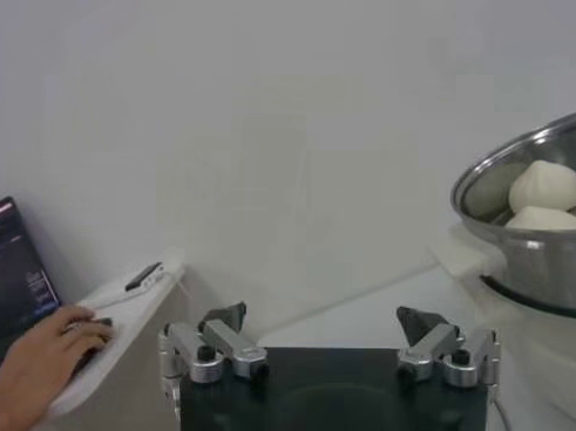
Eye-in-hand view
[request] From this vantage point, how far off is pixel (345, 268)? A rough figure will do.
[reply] It's about 28 inches away.
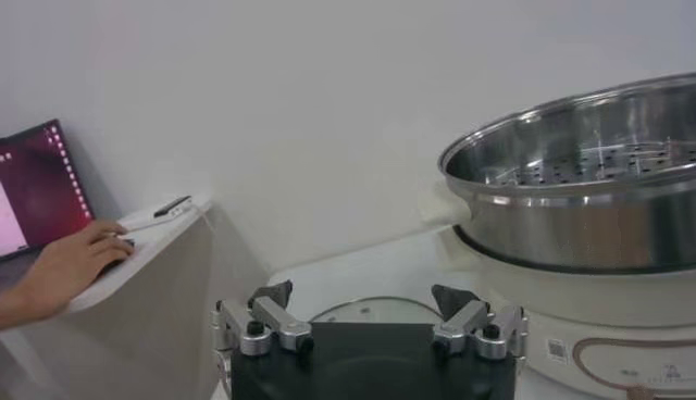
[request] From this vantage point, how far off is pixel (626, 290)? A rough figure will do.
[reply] It's about 10 inches away.
